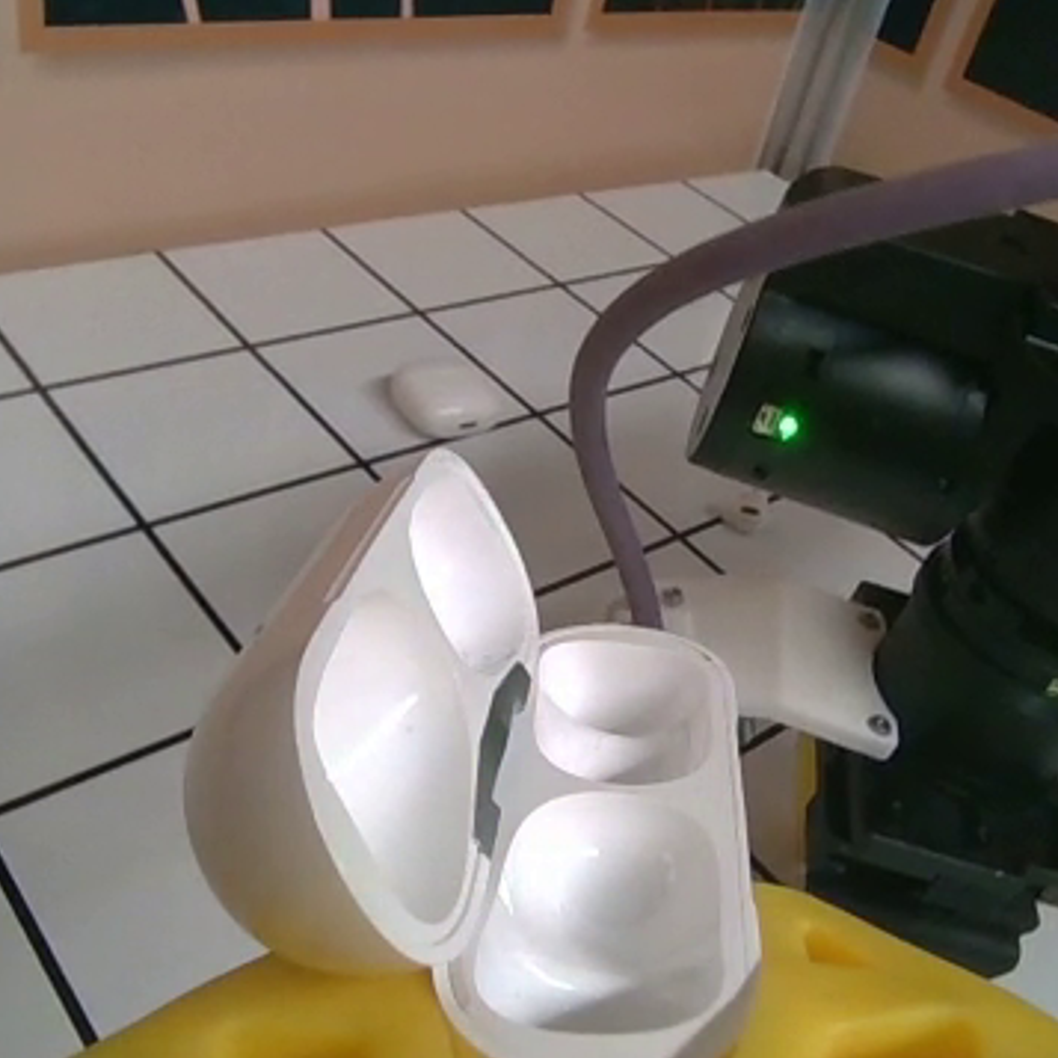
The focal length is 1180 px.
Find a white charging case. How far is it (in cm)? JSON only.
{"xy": [466, 795], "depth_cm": 8.4}
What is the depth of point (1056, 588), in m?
0.260
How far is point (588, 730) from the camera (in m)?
0.104
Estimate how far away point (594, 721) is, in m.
0.109
